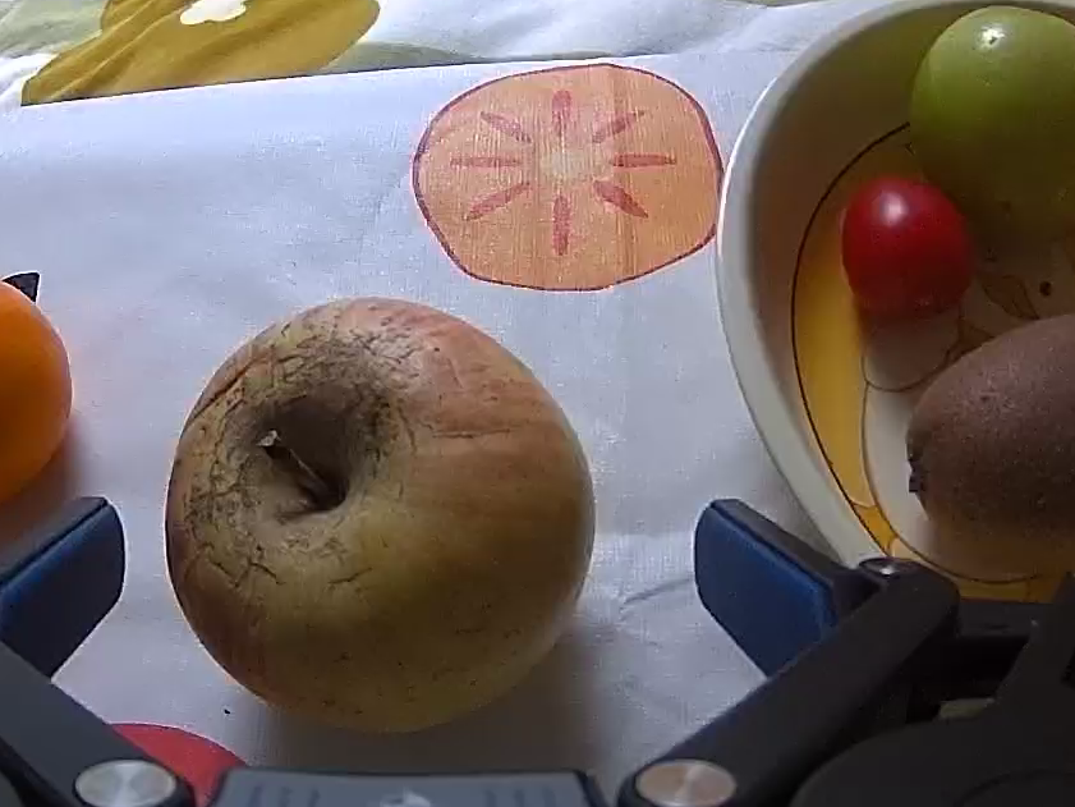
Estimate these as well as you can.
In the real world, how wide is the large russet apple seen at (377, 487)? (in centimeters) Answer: Around 6.8 cm
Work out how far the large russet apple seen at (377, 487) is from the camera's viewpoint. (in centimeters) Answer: Around 13.5 cm
